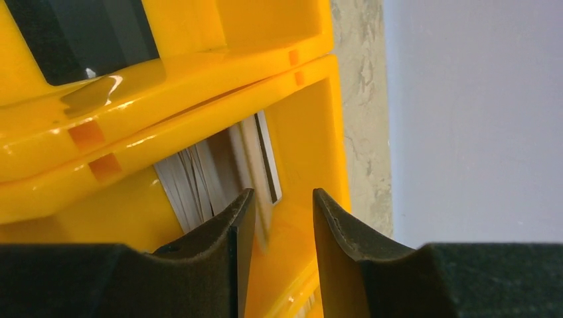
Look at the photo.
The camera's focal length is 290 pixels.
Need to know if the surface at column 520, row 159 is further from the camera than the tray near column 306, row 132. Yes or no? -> yes
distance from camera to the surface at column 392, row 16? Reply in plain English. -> Looking through the camera, the surface at column 392, row 16 is about 38.1 cm away.
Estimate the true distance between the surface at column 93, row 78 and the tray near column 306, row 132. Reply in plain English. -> The distance of the surface at column 93, row 78 from the tray near column 306, row 132 is about 11.5 cm.
